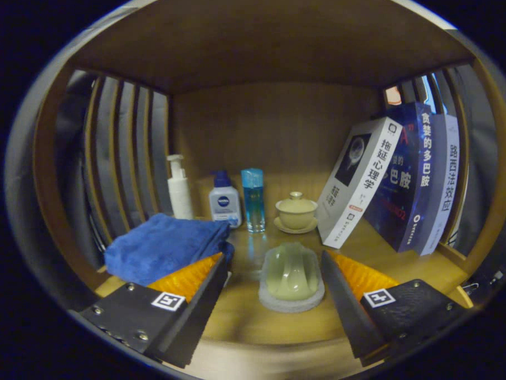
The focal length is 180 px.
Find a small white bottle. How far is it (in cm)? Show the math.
Pixel: (225, 207)
Edges: (209, 201), (239, 197)
Apparent span = sqrt((239 - 209)^2 + (201 - 197)^2) = 30 px
Physical span ≈ 6.0 cm
Depth = focal length * physical span / apparent span = 180 * 6.0 / 30 = 36.0 cm
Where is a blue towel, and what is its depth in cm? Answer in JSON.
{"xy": [171, 242], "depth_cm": 19.8}
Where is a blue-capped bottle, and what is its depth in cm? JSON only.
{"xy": [252, 175], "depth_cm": 31.0}
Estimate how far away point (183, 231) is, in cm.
23.3
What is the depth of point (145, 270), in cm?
14.4
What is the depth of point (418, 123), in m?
0.177
